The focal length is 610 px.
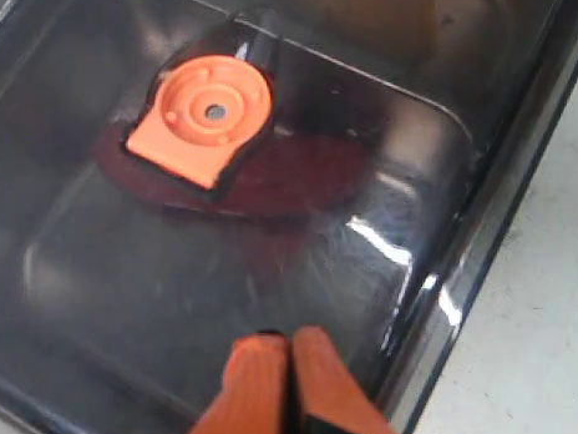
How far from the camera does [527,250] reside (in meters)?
0.209

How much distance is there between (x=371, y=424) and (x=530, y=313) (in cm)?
13.7

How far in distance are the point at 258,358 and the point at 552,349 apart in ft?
0.435

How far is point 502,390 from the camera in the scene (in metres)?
0.196

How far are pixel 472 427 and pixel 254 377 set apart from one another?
122mm

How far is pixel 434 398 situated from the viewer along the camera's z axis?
0.646 ft

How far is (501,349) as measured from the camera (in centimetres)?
19.9

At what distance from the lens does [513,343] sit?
0.200 metres

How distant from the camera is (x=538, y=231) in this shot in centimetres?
21.0

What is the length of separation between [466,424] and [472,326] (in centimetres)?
3.1

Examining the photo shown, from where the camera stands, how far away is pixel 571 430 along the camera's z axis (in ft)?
0.628

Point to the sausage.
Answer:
(298, 180)

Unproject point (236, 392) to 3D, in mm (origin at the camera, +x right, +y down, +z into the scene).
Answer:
(-8, 26, 91)

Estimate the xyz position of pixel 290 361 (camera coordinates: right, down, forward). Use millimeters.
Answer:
(0, 24, 102)

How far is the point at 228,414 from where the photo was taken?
85mm
